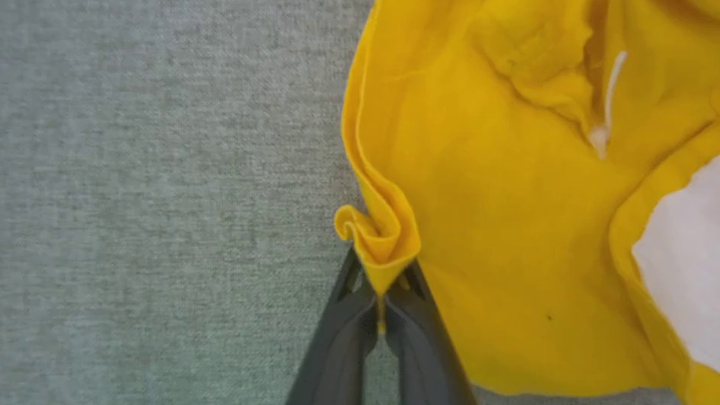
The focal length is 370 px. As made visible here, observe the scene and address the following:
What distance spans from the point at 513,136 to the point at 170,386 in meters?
0.111

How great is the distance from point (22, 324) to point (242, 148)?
0.239 ft

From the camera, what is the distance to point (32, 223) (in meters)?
0.103

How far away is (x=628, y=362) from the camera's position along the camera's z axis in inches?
3.71

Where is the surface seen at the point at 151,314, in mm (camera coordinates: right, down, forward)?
(-54, 29, 102)

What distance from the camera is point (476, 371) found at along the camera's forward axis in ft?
0.315

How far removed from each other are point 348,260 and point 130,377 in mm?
67

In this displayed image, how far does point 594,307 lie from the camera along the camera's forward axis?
9.6 cm

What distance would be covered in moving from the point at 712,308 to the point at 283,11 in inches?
5.55

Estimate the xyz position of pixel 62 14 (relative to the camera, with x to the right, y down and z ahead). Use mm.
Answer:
(-84, -53, 107)

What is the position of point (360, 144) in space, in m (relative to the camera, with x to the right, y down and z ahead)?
(0.000, -0.014, 0.091)

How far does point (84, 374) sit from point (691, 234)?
0.536 ft

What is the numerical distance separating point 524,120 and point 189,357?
10.8 cm

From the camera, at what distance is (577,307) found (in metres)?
0.096

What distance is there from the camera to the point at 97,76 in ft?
0.343

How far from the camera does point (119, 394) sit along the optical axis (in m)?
0.102

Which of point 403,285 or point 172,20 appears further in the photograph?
point 172,20

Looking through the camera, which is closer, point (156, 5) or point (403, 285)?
point (403, 285)

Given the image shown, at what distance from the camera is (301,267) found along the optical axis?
0.333ft

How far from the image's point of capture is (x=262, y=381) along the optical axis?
10.2 centimetres

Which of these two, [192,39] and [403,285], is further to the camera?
[192,39]
